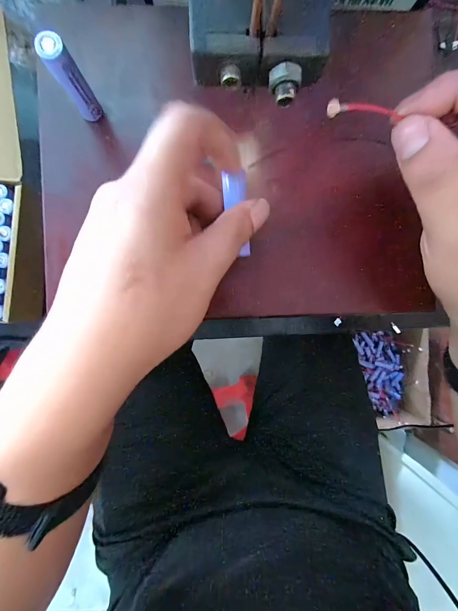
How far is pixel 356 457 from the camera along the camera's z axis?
43.1cm

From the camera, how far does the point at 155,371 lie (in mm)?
455

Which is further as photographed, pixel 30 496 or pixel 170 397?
pixel 170 397

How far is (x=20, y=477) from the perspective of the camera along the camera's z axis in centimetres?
13.3

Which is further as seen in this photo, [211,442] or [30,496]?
[211,442]

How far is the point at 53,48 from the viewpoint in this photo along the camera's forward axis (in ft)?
0.476

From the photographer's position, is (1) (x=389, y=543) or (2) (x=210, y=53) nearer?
(2) (x=210, y=53)

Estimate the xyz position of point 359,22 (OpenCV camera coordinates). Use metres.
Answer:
(0.110, -0.239, 0.241)

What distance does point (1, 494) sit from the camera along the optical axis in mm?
131

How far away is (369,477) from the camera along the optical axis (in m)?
0.417

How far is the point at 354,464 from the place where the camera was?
1.403 ft

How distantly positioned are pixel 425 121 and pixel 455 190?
0.033 m

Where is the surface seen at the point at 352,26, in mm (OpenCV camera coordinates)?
(105, -237, 243)

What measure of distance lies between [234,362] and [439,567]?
0.671 meters

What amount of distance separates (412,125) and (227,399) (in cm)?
85.8

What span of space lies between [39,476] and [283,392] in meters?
0.402

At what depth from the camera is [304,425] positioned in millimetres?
463

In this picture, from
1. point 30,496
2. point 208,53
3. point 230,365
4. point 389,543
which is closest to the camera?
point 208,53

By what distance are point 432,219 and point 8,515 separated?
0.794ft

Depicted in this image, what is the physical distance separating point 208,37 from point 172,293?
103 millimetres

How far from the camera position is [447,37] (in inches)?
12.85

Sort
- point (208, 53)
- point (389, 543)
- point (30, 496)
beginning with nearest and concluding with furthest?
point (208, 53)
point (30, 496)
point (389, 543)

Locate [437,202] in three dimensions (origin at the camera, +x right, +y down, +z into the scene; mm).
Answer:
(94, -46, 128)
